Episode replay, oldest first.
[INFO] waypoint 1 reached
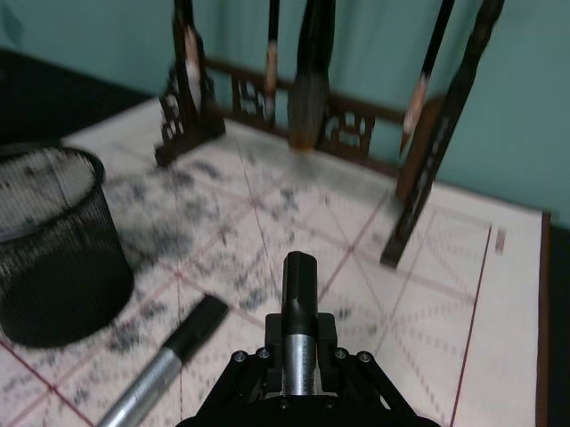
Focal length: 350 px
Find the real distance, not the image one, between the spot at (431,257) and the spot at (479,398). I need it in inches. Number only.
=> 3.8
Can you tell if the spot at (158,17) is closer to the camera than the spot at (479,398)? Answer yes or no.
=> no
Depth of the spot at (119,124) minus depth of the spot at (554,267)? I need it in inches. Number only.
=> 4.4
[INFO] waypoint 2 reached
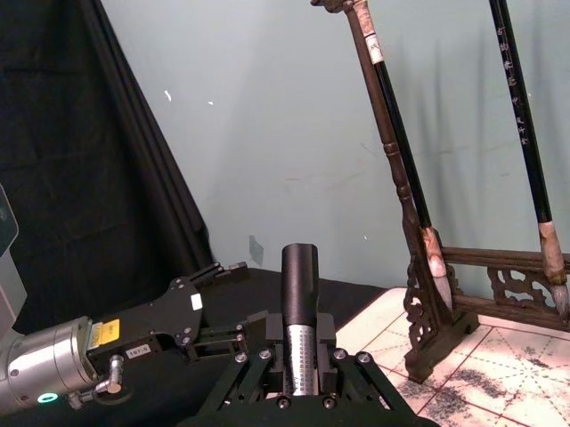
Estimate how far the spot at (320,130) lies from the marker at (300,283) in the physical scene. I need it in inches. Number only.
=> 14.5
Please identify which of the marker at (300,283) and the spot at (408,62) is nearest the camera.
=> marker at (300,283)
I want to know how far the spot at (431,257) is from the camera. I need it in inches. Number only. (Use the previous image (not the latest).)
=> 10.1
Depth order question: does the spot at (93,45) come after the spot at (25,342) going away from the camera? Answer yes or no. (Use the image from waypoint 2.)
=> yes
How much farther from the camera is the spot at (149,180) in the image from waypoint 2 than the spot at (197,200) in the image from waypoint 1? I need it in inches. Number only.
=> 21.4
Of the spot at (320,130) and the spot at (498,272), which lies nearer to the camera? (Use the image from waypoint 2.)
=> spot at (498,272)
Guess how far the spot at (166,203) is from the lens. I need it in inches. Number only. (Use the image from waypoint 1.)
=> 11.2
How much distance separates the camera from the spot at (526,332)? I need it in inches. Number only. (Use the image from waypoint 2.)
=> 12.6
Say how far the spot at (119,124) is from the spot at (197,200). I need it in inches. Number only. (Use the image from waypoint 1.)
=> 5.9
